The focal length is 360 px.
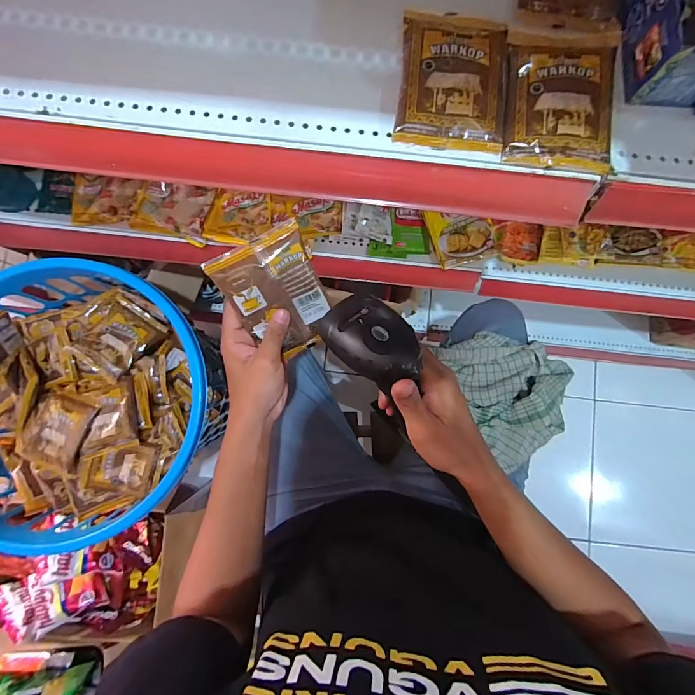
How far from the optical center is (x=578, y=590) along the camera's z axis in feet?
1.046

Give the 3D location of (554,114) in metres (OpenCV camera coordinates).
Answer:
(0.177, -0.200, 0.310)

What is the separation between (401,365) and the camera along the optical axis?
0.274 meters

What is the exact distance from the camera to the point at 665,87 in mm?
306

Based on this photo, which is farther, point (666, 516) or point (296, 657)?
point (666, 516)

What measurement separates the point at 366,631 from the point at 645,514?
4.461ft

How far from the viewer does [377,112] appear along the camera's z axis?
1.069ft

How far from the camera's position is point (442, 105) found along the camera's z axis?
31.1 cm

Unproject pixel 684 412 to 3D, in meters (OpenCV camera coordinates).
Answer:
(0.989, 0.191, 1.063)

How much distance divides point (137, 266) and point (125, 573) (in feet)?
2.140

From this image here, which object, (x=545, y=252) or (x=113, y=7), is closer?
(x=113, y=7)

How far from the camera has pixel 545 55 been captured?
0.319 meters

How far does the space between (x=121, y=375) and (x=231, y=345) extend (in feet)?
1.253

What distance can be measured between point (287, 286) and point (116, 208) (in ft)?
1.344

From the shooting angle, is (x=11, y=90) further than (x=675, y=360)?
No

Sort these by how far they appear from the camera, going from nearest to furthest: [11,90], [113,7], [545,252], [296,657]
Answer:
[296,657]
[11,90]
[113,7]
[545,252]

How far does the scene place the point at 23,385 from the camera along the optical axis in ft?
1.963

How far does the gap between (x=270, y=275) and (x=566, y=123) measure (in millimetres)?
290

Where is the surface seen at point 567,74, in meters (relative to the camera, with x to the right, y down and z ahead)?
(0.191, -0.237, 0.314)

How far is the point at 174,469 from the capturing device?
1.715ft

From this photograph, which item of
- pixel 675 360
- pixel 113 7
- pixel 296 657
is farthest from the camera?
pixel 675 360

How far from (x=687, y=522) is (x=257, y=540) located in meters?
1.351

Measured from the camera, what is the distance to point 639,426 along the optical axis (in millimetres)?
1154
